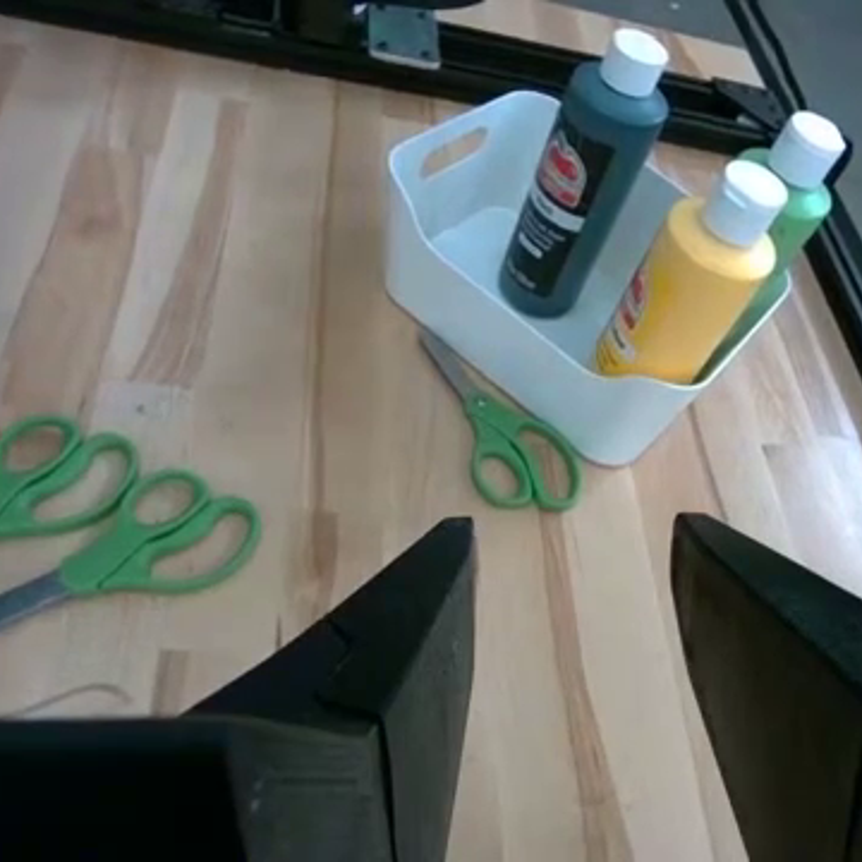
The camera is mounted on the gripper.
- From the end effector's own viewpoint, up or down to point at the white bin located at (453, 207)? Answer in JSON.
- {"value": "up"}
- Quick one: lateral offset from the jaws to the dark grey bottle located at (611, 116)? Measure in centimeters. Answer in JSON. Use signs: + is right.
- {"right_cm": 3.4}
- How much left-right adjustment before the fingers are lined up with the green scissors located at (113, 563)? Measure in centimeters. Answer in JSON. Use signs: + is right.
- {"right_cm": -16.9}
- Point the gripper at the dark grey bottle: going by the camera picture, up or down? Answer in JSON.
- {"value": "up"}
- Measured only along the gripper's pointing direction, how far away from the fingertips is the white bin? Measure in centimeters. Answer in JSON.
- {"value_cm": 39.1}
- The dark grey bottle: still ahead of the fingertips after they advance 69 cm in the direction they face? Answer in JSON.
- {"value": false}
- How far ahead along the tool axis is the green scissors located at (113, 563) from the TCP? Measure in centimeters. Answer in JSON.
- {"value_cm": 17.5}
- Side offset from my fingertips to the white bin? Measure in centimeters. Answer in JSON. Use signs: + is right.
- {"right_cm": -4.6}
